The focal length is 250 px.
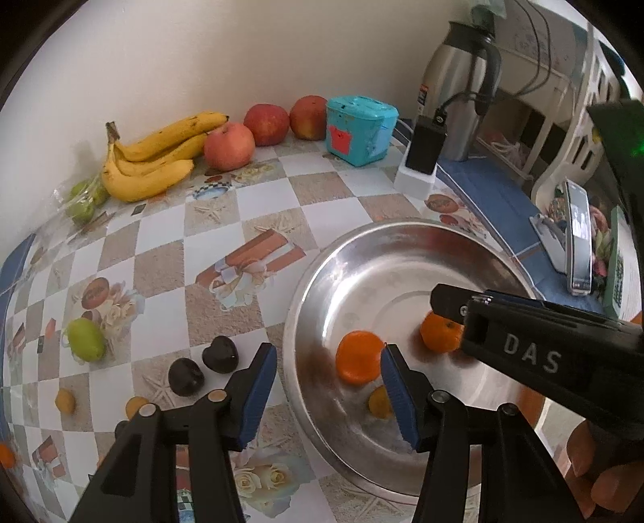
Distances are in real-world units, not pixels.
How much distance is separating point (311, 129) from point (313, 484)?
0.429 metres

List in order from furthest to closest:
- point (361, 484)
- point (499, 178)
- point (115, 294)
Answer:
point (499, 178), point (115, 294), point (361, 484)

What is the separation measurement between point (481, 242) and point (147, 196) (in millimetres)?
416

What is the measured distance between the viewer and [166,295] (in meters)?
0.197

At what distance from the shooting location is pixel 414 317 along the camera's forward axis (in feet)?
0.653

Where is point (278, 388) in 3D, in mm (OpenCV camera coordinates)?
(-34, 76, 165)

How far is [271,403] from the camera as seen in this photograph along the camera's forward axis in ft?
0.520

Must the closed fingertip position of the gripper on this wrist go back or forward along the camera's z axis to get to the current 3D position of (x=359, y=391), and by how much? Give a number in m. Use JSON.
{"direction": "forward", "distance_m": 0.035}

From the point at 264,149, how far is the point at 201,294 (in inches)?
10.03

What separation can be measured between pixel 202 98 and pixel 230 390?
17.60 inches

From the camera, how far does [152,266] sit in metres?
0.211

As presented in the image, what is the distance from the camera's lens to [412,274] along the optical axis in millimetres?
219

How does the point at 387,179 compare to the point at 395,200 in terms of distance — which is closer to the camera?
the point at 395,200

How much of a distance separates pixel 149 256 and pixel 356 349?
23.0cm

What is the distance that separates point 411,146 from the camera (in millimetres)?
246

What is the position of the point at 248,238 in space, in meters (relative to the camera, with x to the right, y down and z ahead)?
(-0.077, -0.044, 0.234)

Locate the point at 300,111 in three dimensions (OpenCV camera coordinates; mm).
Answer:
(-40, -266, 316)

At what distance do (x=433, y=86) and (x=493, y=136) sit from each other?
26.0 cm

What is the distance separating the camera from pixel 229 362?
0.158 metres

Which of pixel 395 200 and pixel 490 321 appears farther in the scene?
pixel 395 200

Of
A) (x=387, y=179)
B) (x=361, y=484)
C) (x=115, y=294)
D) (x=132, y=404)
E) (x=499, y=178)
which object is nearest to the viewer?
(x=361, y=484)

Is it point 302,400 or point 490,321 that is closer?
point 490,321

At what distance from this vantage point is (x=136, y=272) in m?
0.207

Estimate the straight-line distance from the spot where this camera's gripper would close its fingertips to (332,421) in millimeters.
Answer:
56

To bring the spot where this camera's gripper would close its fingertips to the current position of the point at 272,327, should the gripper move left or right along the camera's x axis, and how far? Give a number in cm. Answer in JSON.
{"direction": "left", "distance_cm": 4.2}

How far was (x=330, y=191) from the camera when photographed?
0.910ft

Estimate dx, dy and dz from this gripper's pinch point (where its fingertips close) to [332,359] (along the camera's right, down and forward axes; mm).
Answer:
(5, 21, 45)
